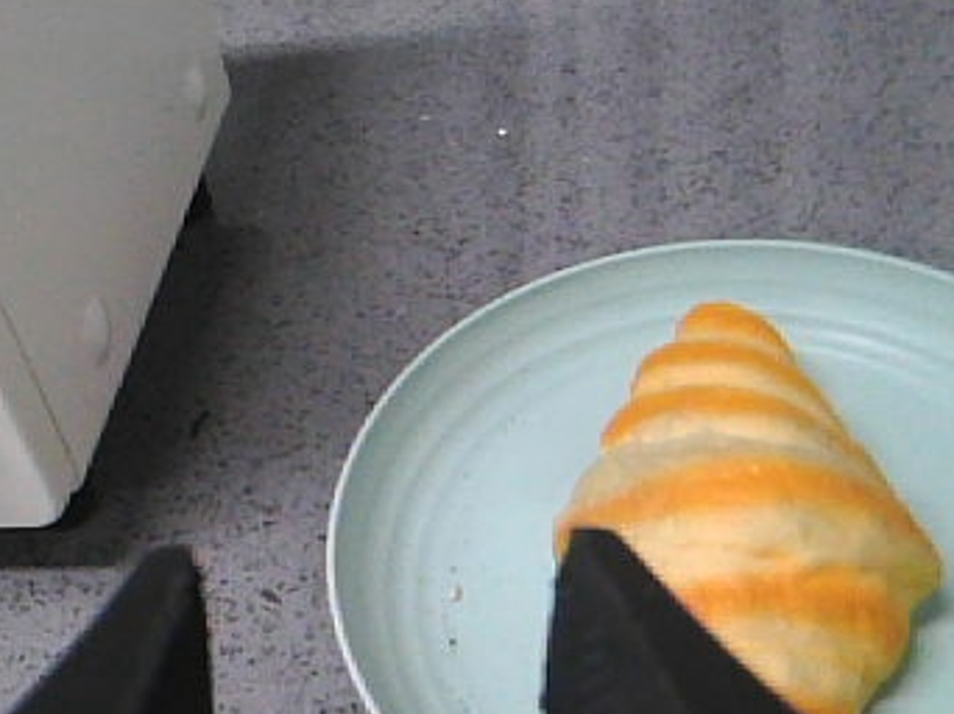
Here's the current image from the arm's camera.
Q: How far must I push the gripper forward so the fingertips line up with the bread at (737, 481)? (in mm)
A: 162 mm
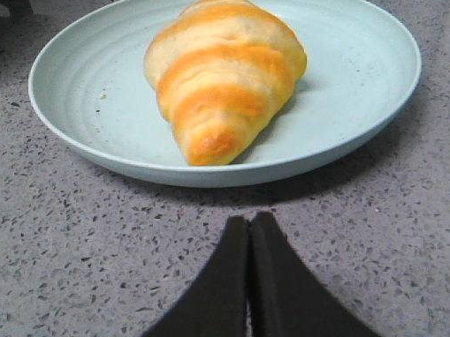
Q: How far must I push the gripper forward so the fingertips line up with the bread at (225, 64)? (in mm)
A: 96 mm
